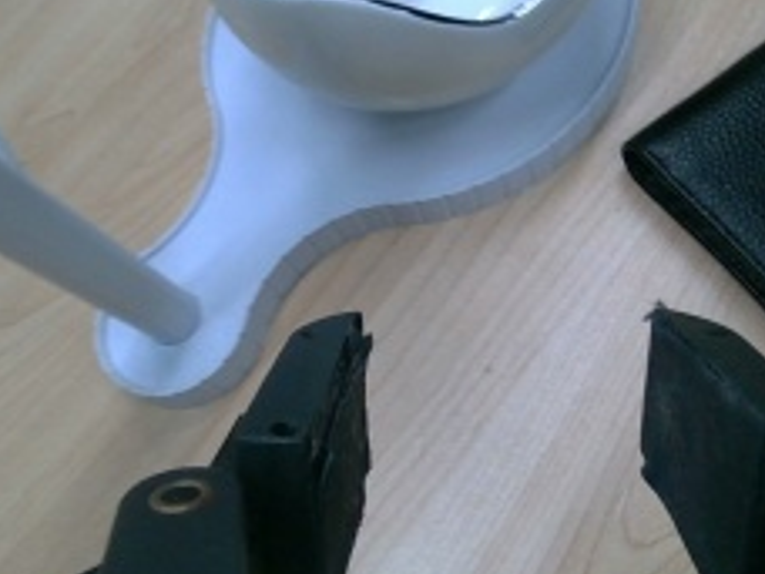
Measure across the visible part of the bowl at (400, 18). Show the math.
Physical span ≈ 10.1 cm
Edges: (223, 18), (572, 18)
Span in the image = 572 - 223 = 349 px
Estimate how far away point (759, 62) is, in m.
0.237
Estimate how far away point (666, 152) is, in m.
0.231
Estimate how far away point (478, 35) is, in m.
0.195
